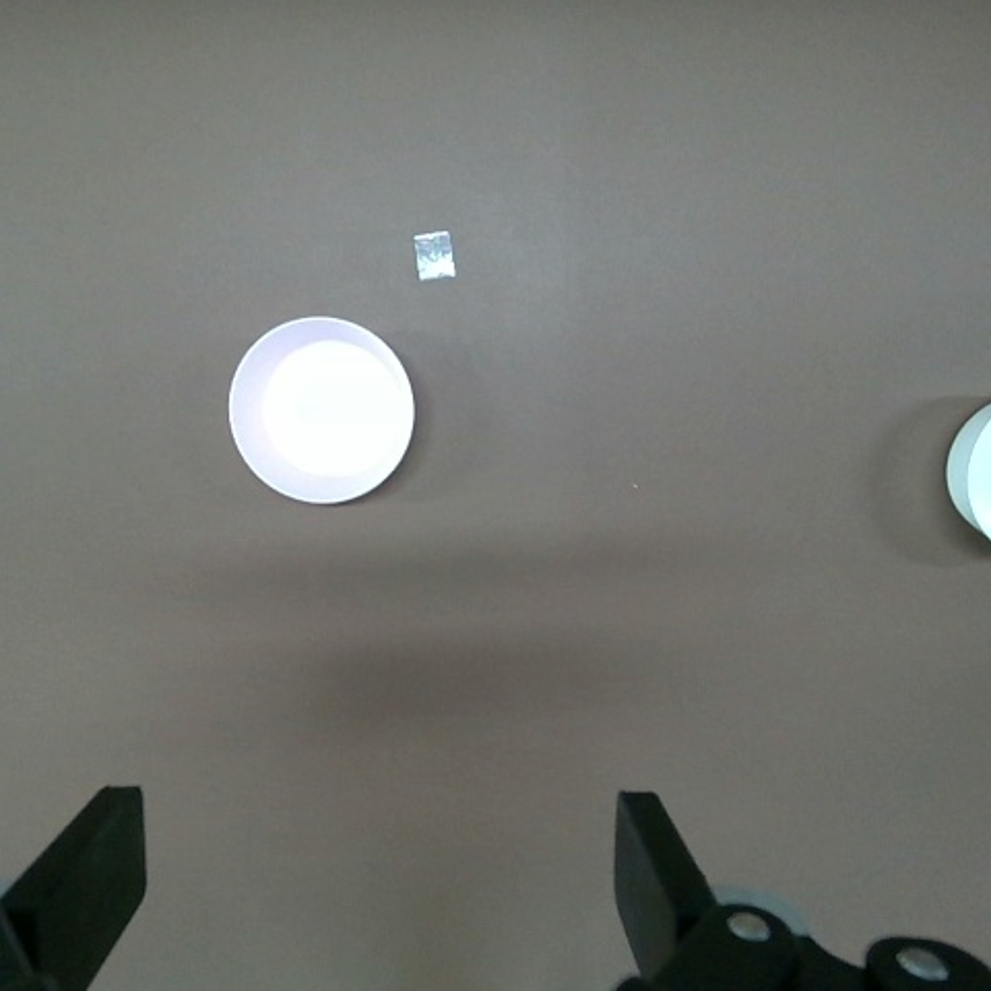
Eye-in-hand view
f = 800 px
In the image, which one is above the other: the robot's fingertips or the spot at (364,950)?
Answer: the robot's fingertips
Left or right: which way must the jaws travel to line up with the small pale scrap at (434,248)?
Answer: right
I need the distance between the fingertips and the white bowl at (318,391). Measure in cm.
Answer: 41.8 cm
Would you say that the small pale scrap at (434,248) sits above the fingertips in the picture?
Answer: yes
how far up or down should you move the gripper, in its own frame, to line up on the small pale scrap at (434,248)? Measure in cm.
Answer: up by 20.1 cm
